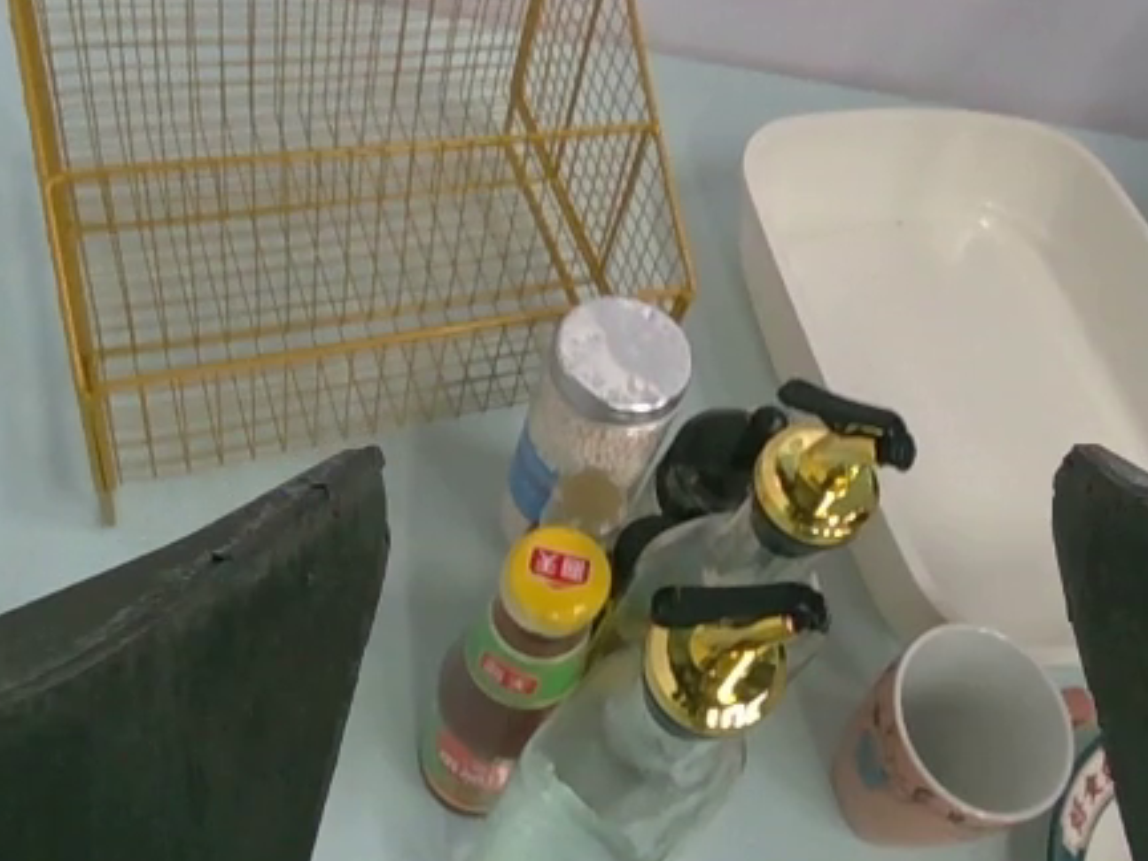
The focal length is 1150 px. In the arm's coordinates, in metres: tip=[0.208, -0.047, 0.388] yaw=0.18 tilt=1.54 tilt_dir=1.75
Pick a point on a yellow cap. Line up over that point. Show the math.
Yellow cap: pixel (556, 577)
Going straight down, the gripper lands: below the picture
Gap right in the picture: about 0.006 m
Gap up in the picture: about 0.080 m
Picture right, in the arm's axes = (cos(yaw), sin(yaw)) = (cos(0.18), sin(0.18)) = (0.984, 0.179)
Picture up, in the arm's axes = (-sin(yaw), cos(yaw)) = (-0.179, 0.984)
Move = gap right * picture right + gap up * picture up = 0.006 * (0.984, 0.179) + 0.080 * (-0.179, 0.984) = (-0.008, 0.080) m
New position = tip + move = (0.208, -0.047) + (-0.008, 0.080) = (0.200, 0.033) m
Length of the move = sqrt((-0.008)^2 + 0.080^2) = 0.080 m
Already lined up (within 0.02 m)? 0.080 >= 0.02, so no
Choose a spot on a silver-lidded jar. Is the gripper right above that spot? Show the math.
Silver-lidded jar: pixel (615, 394)
Going straight down, the gripper lands: below the picture
Gap right in the picture: about 0.028 m
Gap up in the picture: about 0.180 m
Picture right, in the arm's axes = (cos(yaw), sin(yaw)) = (cos(0.18), sin(0.18)) = (0.984, 0.179)
Picture up, in the arm's axes = (-sin(yaw), cos(yaw)) = (-0.179, 0.984)
Move = gap right * picture right + gap up * picture up = 0.028 * (0.984, 0.179) + 0.180 * (-0.179, 0.984) = (-0.005, 0.182) m
New position = tip + move = (0.208, -0.047) + (-0.005, 0.182) = (0.203, 0.135) m
Length of the move = sqrt((-0.005)^2 + 0.182^2) = 0.182 m
Lined up (within 0.02 m)? 0.182 >= 0.02, so no
